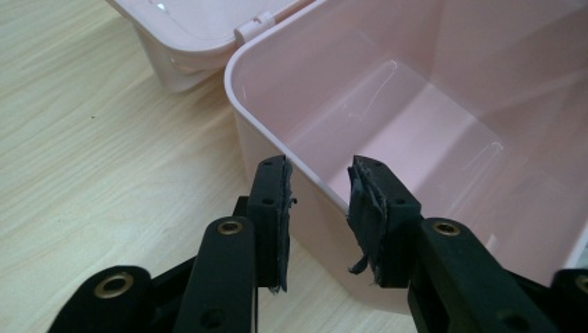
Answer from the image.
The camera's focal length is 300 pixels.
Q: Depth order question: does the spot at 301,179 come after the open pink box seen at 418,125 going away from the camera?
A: no
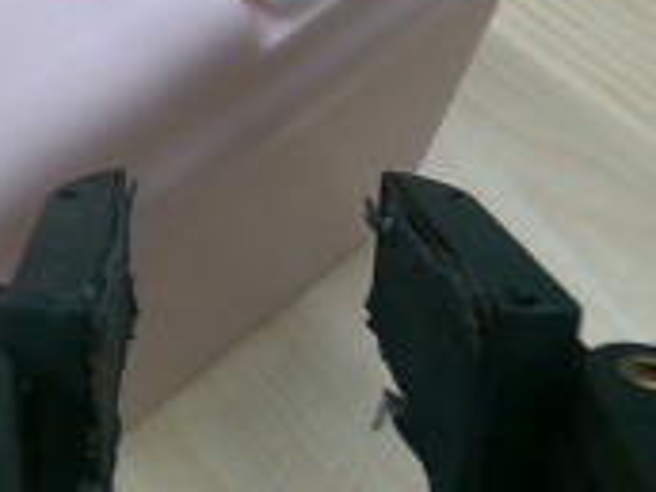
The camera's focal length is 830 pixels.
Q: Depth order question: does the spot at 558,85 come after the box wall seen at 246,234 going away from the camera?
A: yes
